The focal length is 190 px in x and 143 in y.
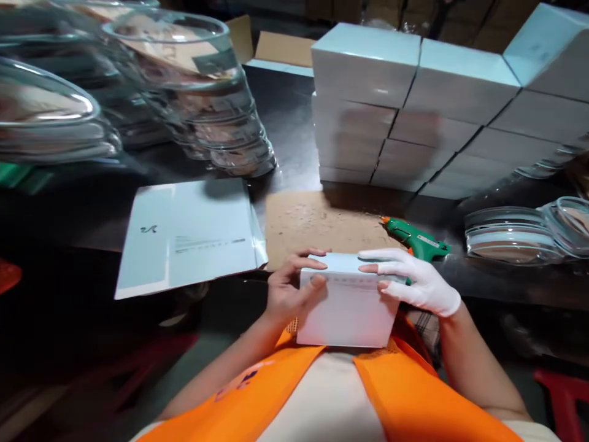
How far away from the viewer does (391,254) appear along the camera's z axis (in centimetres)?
24.0

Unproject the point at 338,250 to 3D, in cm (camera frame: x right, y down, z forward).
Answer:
(9.1, 8.4, 41.3)

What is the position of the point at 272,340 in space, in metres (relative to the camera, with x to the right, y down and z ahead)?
(-0.028, 0.215, 0.284)

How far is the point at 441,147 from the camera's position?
0.954 ft

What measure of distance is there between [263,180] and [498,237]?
58.8 cm

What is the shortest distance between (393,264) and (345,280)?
6.8 centimetres

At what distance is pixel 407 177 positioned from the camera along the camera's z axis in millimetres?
413

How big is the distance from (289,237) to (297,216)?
68 millimetres

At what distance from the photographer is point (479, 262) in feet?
1.125

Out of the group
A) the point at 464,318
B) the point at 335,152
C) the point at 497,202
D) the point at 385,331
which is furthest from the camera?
the point at 497,202

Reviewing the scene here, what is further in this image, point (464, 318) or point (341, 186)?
point (341, 186)

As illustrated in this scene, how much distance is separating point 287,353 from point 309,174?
0.506m

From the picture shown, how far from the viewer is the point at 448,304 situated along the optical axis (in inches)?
8.02

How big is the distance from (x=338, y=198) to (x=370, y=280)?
1.031ft

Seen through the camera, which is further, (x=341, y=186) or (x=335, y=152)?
(x=341, y=186)

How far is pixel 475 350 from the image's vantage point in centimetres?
20.2

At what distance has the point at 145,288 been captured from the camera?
40.8 centimetres

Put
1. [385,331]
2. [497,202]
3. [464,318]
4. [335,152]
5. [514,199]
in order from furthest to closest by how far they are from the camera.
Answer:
[497,202] → [514,199] → [335,152] → [385,331] → [464,318]

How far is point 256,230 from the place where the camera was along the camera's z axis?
453 mm

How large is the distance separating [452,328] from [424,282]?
103 millimetres

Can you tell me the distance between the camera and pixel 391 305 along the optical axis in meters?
0.238

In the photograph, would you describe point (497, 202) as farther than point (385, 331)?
Yes

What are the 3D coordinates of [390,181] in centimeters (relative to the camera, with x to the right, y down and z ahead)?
(23.4, -13.6, 44.9)
